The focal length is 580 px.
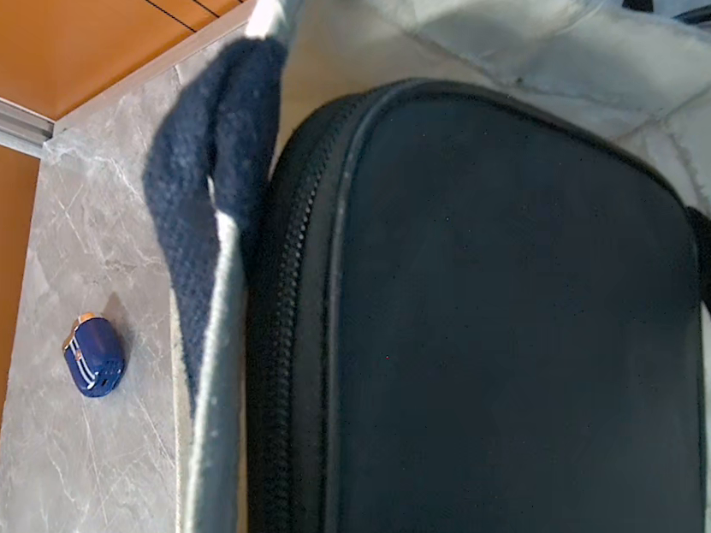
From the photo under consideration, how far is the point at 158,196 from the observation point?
107 mm

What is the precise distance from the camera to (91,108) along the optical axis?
26.87 inches

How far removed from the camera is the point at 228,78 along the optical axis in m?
0.108

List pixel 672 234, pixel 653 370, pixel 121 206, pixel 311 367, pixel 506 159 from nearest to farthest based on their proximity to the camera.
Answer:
pixel 311 367 → pixel 506 159 → pixel 653 370 → pixel 672 234 → pixel 121 206

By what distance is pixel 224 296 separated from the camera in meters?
0.097

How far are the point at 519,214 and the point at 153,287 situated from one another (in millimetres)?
443

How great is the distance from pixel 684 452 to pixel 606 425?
5.2 centimetres

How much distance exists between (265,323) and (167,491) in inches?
16.17

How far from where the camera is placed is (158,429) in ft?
1.551

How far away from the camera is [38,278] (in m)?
0.688

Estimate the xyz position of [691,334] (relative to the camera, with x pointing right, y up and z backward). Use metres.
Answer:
(0.116, -0.023, -0.205)

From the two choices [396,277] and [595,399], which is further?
[595,399]

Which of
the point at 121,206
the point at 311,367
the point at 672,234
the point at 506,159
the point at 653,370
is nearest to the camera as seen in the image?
the point at 311,367

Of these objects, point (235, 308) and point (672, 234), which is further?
point (672, 234)

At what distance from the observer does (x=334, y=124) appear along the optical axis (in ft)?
0.357

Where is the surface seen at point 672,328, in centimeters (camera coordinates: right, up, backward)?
(10.5, -2.0, -19.6)

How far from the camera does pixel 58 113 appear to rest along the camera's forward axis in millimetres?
779

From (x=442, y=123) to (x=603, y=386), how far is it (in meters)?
0.084

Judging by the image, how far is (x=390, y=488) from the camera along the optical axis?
10.2 centimetres

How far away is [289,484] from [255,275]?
0.035 metres

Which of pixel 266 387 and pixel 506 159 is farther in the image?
pixel 506 159

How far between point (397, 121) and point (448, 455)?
63mm

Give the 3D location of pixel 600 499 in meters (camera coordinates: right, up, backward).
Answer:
(0.064, -0.058, -0.152)
